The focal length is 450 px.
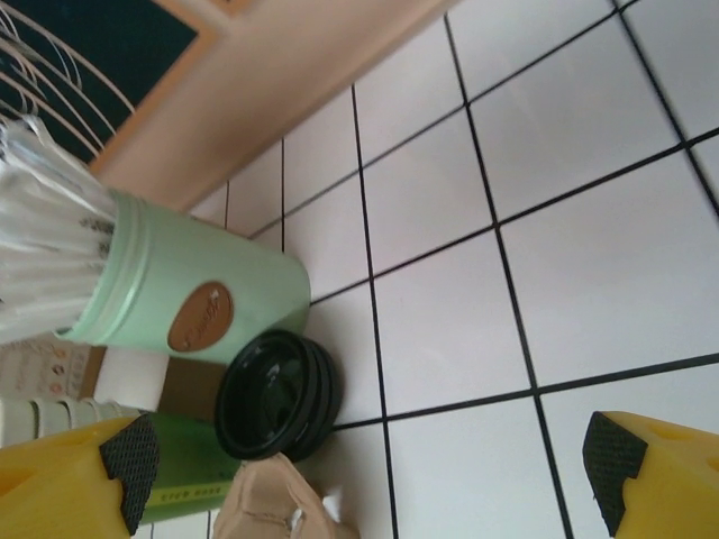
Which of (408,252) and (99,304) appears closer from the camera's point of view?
(99,304)

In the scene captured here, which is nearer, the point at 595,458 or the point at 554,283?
the point at 595,458

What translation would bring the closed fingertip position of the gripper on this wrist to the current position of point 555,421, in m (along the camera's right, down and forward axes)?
(0.095, 0.038, 0.125)

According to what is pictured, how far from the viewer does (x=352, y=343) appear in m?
0.323

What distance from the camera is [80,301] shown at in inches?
9.99

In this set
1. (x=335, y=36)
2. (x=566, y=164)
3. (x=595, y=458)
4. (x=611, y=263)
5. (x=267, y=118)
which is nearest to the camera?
(x=595, y=458)

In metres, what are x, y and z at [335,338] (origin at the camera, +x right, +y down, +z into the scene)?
(-0.018, 0.049, 0.336)

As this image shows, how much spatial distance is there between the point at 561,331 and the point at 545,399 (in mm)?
35

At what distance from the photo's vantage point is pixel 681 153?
0.700 feet

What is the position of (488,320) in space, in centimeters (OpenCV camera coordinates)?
(7.5, 2.7, 25.7)

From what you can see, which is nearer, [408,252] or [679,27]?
[679,27]

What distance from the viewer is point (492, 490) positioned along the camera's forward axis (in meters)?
0.229

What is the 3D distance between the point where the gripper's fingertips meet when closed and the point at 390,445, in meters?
0.199

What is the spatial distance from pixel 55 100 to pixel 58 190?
0.953 ft

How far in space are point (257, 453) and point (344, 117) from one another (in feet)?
0.957

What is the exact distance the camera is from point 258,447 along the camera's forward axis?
280 mm

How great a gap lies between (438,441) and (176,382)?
221mm

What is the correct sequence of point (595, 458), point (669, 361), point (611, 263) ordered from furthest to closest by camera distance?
point (611, 263), point (669, 361), point (595, 458)

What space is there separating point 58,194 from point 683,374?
1.054ft

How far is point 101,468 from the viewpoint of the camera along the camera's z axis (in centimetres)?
7.6

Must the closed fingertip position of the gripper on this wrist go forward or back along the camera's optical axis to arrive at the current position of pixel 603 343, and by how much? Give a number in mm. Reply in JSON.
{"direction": "forward", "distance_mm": 120}

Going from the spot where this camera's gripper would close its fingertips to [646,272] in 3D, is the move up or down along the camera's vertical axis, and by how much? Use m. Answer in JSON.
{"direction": "up", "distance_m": 0.035}

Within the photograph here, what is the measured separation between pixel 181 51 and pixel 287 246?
0.209 meters

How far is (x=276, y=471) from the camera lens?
28.1 centimetres

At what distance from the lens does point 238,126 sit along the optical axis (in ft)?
1.632

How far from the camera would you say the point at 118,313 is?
268mm

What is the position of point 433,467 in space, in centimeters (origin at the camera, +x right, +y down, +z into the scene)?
(4.3, 11.1, 25.4)
